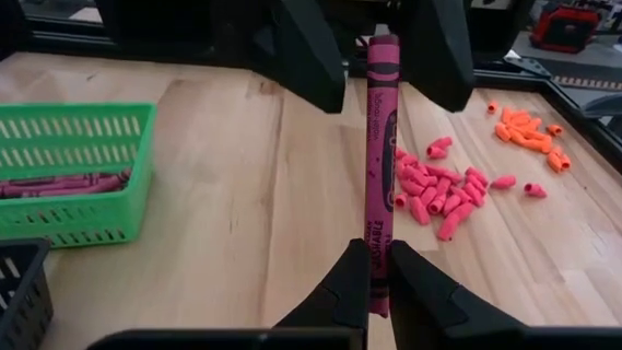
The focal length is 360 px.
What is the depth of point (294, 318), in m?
0.061
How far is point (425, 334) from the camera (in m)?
0.070
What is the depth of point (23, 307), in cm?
16.6
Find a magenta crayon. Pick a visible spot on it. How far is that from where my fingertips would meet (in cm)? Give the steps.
Where the fingertips would meet: at (383, 252), depth ≈ 10.9 cm
Magenta crayon: at (383, 51), depth ≈ 9.4 cm
Ahead = object depth - fingertip depth = 9.4 - 10.9 = -1.5 cm
Right of the fingertips ≈ -0.2 cm
Down from the fingertips ≈ -5.6 cm
Straight-line distance = √(ahead² + right² + down²) = √((-1.5)² + (-0.2)² + (-5.6)²) = 5.8 cm
